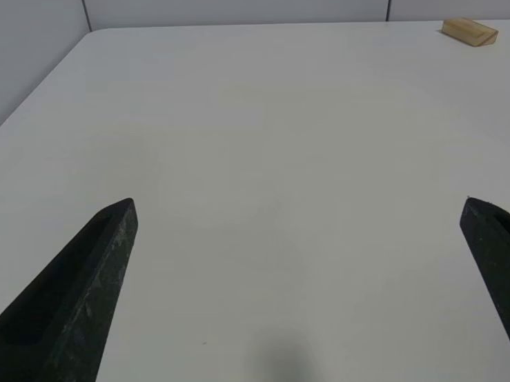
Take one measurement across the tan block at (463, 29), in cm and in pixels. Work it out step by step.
Actual size ≈ 6.6 cm
Opposite edges: (443, 21), (494, 42)
Size in the image = √((494 − 443)² + (42 − 21)²) = 55 px
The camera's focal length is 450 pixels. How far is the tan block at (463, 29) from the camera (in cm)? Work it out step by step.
Depth = focal length × actual size ÷ size in the image = 450 × 6.6 ÷ 55 = 54.0 cm
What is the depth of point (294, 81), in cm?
46.9
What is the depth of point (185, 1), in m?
0.583
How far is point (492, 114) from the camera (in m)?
0.408
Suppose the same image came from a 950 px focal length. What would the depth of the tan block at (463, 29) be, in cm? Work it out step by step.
Depth = focal length × actual size ÷ size in the image = 950 × 6.6 ÷ 55 = 114.0 cm
